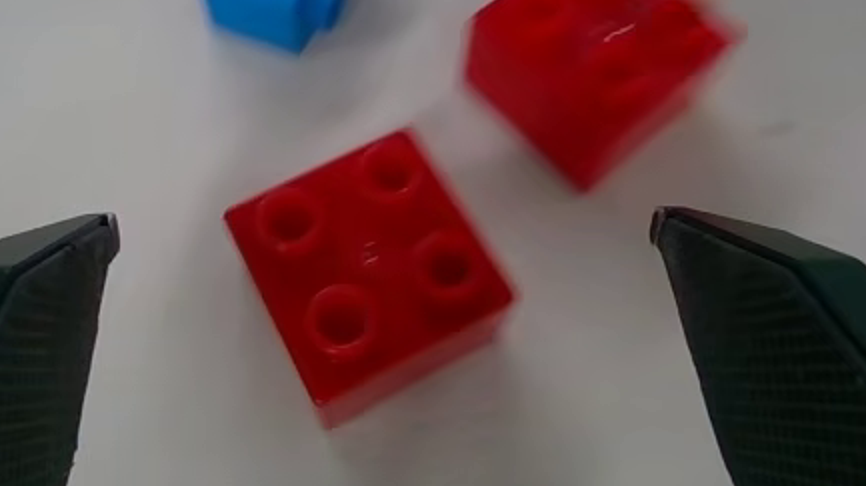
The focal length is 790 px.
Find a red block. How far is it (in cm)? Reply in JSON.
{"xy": [379, 283], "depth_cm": 11.0}
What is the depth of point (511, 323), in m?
0.131
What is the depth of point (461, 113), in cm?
15.3
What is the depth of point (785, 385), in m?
0.075
